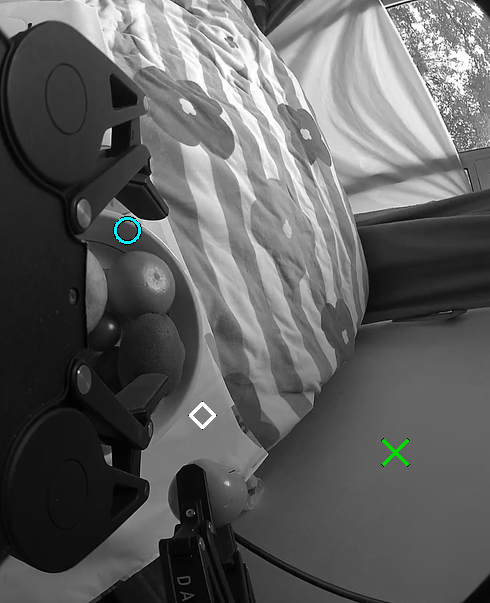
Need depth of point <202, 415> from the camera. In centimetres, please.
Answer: about 29.1 cm
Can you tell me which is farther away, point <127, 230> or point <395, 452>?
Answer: point <395, 452>
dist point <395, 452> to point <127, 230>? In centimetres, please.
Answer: about 83.9 cm
